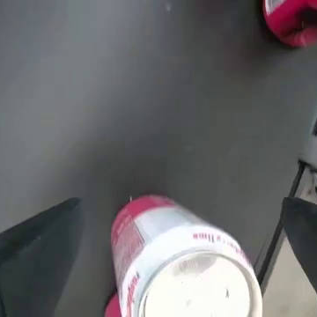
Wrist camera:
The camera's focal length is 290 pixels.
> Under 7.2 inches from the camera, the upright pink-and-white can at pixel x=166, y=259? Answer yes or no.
yes
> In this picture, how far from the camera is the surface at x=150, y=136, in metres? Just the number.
0.235
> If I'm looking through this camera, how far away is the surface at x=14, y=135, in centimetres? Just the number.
21.1
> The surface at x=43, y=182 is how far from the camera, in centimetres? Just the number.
21.8
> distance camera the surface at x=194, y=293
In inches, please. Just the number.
4.8
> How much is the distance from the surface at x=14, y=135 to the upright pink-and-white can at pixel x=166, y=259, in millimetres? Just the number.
155
